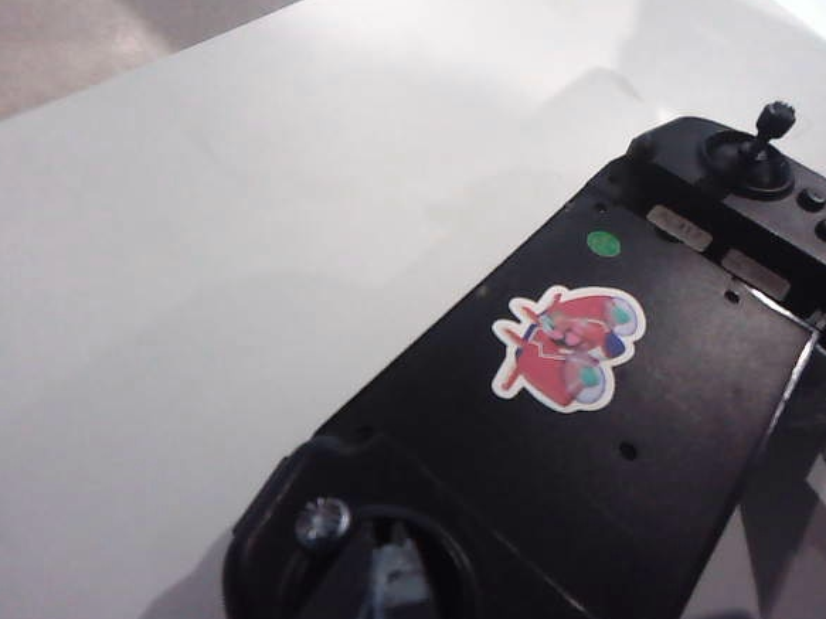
Checking alignment with the reddish sticker at pixel x=566, y=344: does the arm go left or right?

right

How much more forward travel do the fingers need to be level with the reddish sticker at pixel x=566, y=344? (Unit: centimeters) Number only.

7.1

